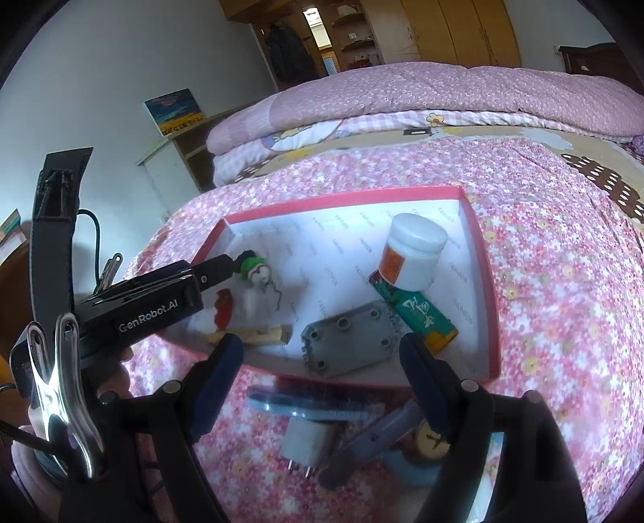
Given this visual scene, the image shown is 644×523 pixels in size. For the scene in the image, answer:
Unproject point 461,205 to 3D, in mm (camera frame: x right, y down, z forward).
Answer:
(127, -59, 195)

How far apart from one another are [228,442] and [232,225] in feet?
0.825

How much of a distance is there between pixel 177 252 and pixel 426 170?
0.429 metres

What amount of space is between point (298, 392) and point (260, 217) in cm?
21.2

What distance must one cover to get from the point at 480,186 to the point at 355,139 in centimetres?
44.0

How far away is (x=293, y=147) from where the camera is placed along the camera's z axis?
0.699 m

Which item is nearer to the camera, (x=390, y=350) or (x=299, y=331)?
(x=390, y=350)

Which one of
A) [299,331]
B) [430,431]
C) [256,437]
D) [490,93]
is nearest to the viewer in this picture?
[430,431]

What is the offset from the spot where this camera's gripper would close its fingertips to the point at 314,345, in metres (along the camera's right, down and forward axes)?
(-0.007, 0.018, 0.046)

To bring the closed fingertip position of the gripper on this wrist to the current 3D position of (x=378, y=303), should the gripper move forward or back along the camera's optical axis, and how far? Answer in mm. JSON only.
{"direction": "forward", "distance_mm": 48}

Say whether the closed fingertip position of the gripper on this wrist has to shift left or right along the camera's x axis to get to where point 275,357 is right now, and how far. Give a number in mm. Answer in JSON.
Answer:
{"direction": "left", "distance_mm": 37}

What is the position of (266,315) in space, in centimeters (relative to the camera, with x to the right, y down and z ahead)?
(-4.9, 3.9, 21.2)

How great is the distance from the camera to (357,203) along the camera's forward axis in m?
0.243

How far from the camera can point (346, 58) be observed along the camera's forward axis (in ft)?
7.289

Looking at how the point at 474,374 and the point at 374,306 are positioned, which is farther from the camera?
the point at 374,306

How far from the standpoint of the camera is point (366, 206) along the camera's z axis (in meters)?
0.243

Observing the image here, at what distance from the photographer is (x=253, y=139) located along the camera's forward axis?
72.2 centimetres

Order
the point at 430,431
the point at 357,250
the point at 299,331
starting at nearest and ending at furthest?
the point at 430,431
the point at 299,331
the point at 357,250

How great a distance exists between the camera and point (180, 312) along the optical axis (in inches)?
4.41

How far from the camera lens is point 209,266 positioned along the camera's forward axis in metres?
0.166

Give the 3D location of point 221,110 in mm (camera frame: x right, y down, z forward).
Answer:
(-941, -1503, 1827)

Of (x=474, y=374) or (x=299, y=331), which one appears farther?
(x=299, y=331)

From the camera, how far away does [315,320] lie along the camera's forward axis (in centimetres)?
19.4

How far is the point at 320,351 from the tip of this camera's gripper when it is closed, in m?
0.047

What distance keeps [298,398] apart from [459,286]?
0.456 feet

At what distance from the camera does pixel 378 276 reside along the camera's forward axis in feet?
0.615

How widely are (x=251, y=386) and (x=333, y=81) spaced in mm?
810
